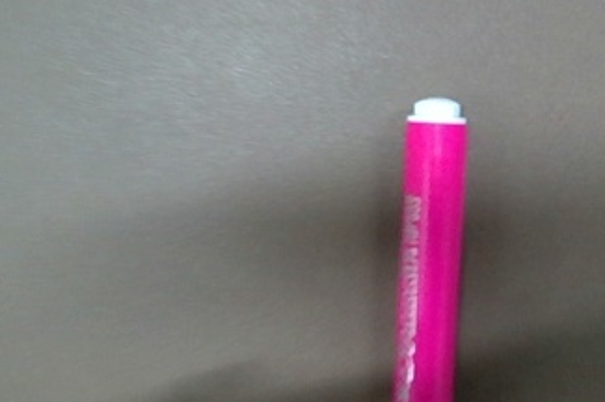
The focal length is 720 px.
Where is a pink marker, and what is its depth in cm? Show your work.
Position in the image: (429, 304)
Edge pixels: (395, 348), (455, 350)
Size in the image = √((455 − 395)² + (350 − 348)²) = 60 px
Actual size ≈ 1.5 cm
Distance = focal length × actual size / size in the image = 720 × 1.5 / 60 = 18.0 cm
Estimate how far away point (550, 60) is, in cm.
18.9
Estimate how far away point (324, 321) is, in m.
0.190
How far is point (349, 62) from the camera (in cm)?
18.6
